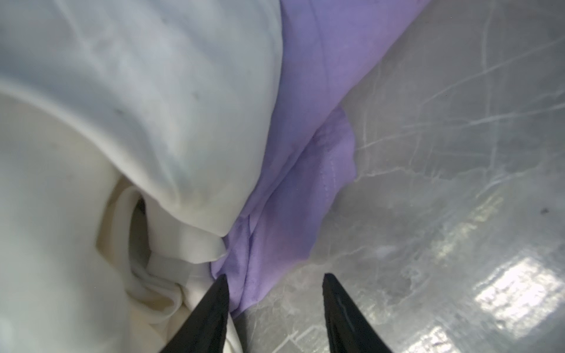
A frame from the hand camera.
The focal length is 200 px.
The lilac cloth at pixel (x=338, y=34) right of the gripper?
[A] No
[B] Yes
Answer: B
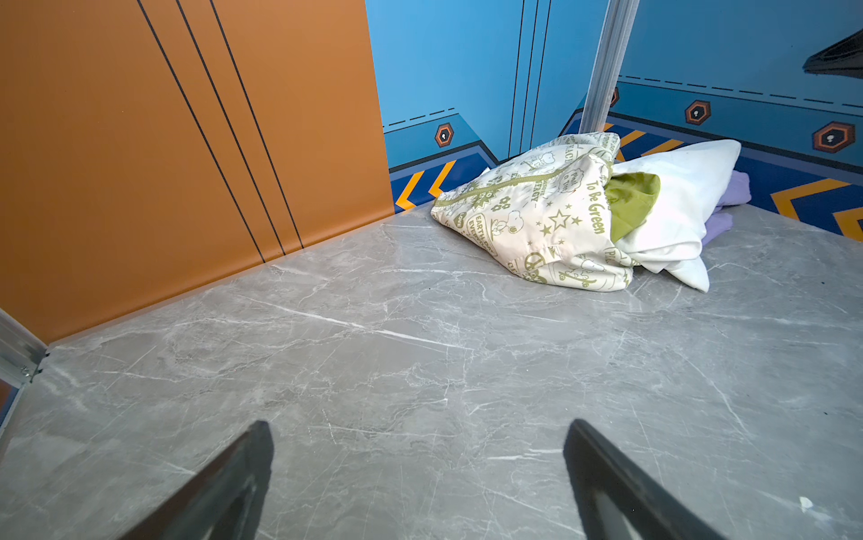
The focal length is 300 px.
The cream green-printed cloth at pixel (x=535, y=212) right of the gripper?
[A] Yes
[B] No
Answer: A
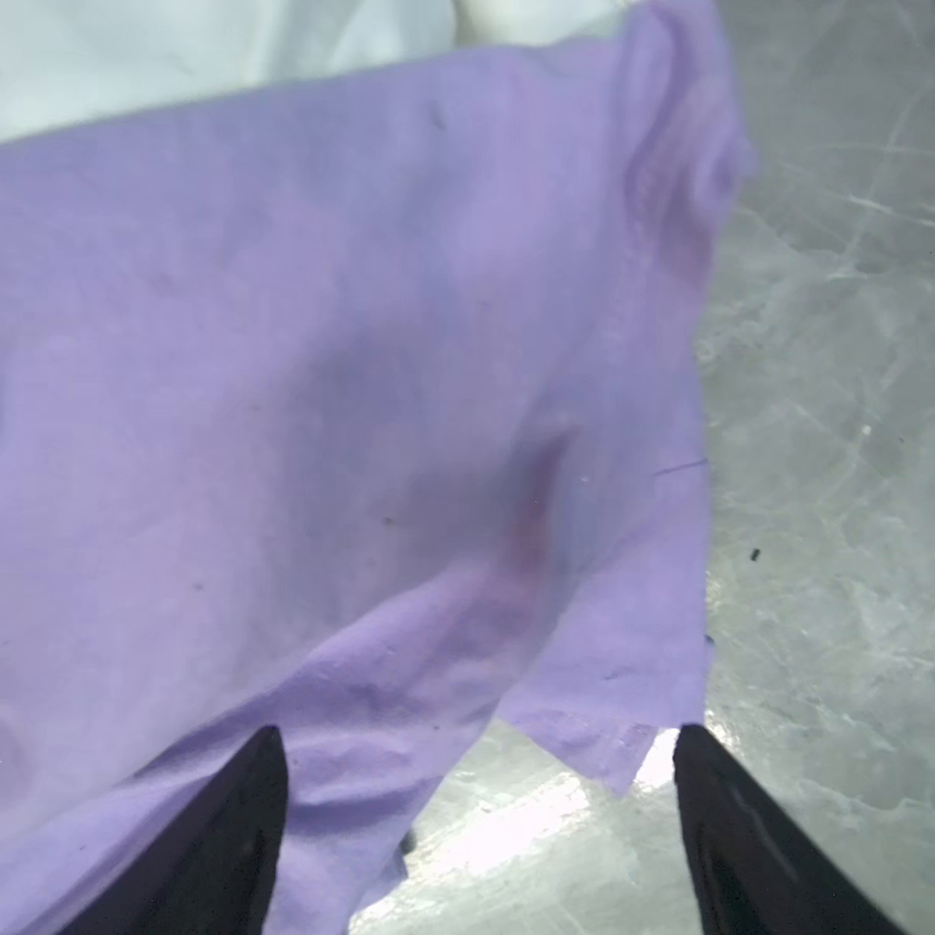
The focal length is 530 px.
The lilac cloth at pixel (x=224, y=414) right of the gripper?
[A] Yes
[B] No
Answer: B
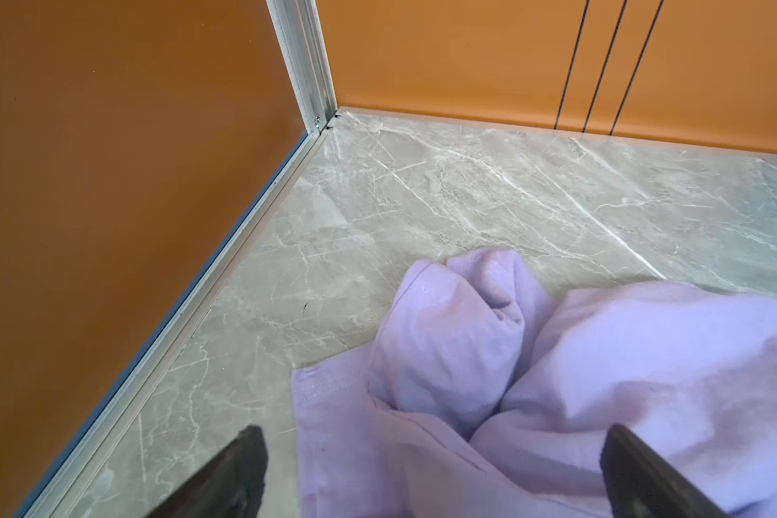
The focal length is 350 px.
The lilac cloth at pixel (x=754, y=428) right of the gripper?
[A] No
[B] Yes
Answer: B
